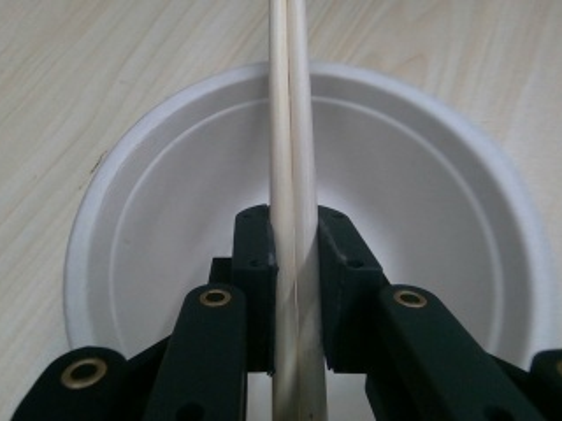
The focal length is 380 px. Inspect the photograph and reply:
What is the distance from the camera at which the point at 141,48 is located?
19.0 cm

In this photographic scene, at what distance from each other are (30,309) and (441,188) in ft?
0.517

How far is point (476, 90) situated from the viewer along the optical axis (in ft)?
0.607

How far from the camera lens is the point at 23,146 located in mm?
167

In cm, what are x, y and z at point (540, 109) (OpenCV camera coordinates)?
(11.8, -4.6, 18.2)

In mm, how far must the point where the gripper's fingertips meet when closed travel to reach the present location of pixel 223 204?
45

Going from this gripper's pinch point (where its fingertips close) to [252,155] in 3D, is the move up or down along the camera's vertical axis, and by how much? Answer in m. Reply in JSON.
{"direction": "up", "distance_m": 0.029}

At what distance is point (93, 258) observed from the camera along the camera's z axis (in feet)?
0.347

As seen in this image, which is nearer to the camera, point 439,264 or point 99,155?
point 439,264

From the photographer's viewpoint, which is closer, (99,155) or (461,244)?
(461,244)

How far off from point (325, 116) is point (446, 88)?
81 millimetres

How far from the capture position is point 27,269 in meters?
0.147

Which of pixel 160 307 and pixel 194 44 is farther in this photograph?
pixel 194 44

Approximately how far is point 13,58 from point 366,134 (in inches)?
7.15

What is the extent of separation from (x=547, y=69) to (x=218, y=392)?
21.7 cm

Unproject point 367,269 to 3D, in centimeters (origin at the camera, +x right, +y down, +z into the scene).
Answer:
(1.7, 1.1, 7.5)

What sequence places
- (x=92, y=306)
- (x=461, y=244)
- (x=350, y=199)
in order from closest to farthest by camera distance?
(x=92, y=306) < (x=461, y=244) < (x=350, y=199)

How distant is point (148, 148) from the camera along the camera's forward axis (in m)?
0.121

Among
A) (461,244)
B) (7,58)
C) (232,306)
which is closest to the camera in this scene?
(232,306)

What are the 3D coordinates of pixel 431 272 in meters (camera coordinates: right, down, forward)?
(0.052, 0.022, 0.136)

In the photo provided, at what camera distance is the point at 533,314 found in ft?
0.336

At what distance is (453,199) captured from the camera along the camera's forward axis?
0.418 feet

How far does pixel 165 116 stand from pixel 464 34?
0.162m

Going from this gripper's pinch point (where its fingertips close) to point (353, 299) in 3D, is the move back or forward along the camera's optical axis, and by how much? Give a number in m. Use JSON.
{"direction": "back", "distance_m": 0.038}

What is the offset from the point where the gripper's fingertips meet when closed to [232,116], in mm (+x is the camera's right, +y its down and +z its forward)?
(-19, -41, 20)

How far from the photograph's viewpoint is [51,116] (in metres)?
0.173
